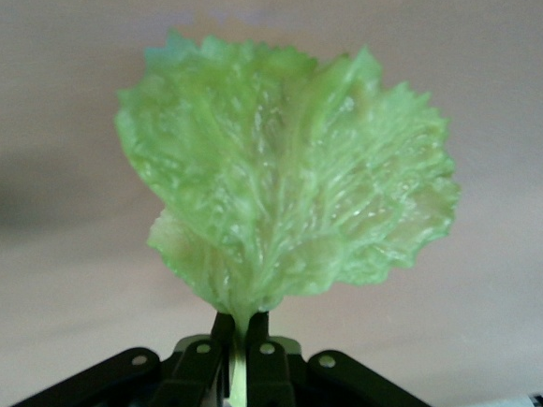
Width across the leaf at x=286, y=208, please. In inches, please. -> Something like 4.4 inches.
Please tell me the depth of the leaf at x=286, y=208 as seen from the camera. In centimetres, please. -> Somewhere near 13.3 centimetres.
